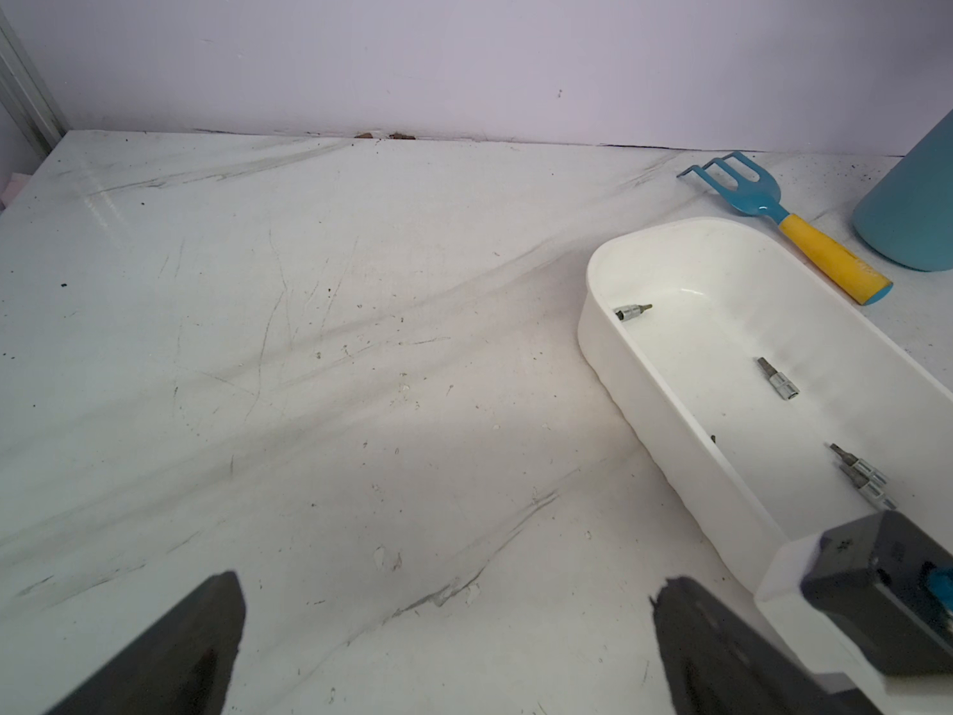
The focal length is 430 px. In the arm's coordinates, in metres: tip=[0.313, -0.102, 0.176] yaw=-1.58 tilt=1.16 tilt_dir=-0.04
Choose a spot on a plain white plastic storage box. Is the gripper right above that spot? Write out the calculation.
Plain white plastic storage box: at (736, 443)
Where the gripper would land: (433, 678)
Error right in the picture ≈ 0.205 m
Error up in the picture ≈ 0.124 m
Picture right, in the arm's axes = (cos(yaw), sin(yaw)) = (cos(-1.58), sin(-1.58)) = (-0.009, -1.000)
Picture up, in the arm's axes = (-sin(yaw), cos(yaw)) = (1.000, -0.009)
Move = error right × picture right + error up × picture up = 0.205 × (-0.009, -1.000) + 0.124 × (1.000, -0.009) = (0.122, -0.206) m
Target = tip + move = (0.313, -0.102) + (0.122, -0.206) = (0.435, -0.308) m
Length of the move = √(0.122² + (-0.206)²) = 0.239 m
Lined up (within 0.02 m)? 0.239 ≥ 0.02, so no
